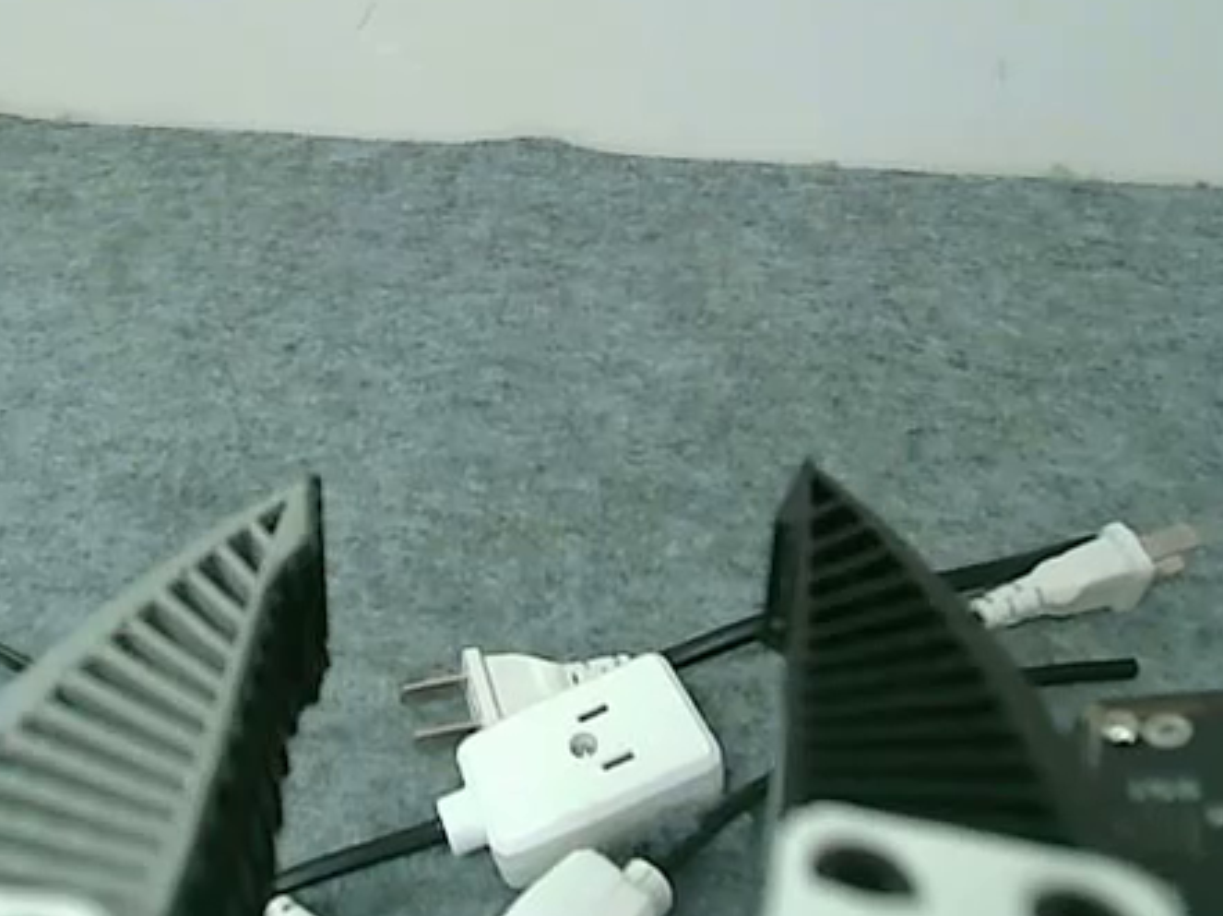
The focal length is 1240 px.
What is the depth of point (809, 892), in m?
0.071
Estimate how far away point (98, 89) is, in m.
0.509
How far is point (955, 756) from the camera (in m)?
0.085
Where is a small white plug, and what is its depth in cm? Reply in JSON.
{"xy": [1108, 574], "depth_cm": 28.4}
